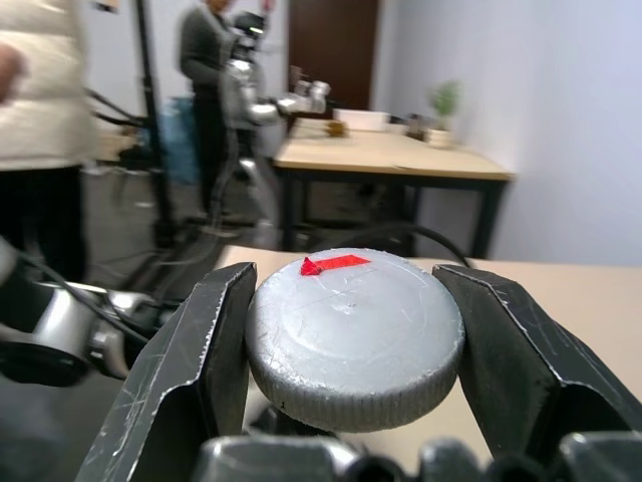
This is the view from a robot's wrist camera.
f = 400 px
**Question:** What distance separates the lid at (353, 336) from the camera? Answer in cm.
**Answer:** 8.1 centimetres from the camera.

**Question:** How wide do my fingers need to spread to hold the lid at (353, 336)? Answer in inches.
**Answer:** Somewhere near 1.7 inches.

